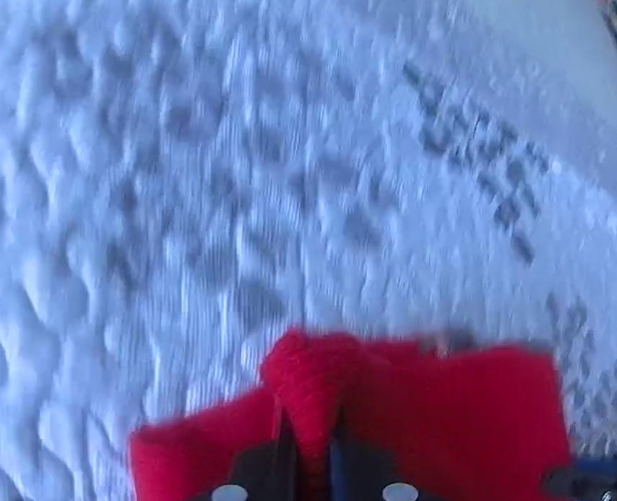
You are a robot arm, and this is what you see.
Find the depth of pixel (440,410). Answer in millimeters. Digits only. 180
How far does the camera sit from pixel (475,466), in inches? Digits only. 7.0
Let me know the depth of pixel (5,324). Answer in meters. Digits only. 0.124
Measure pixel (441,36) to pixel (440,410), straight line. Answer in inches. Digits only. 13.3
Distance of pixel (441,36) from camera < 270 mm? No
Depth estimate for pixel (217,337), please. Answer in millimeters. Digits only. 170
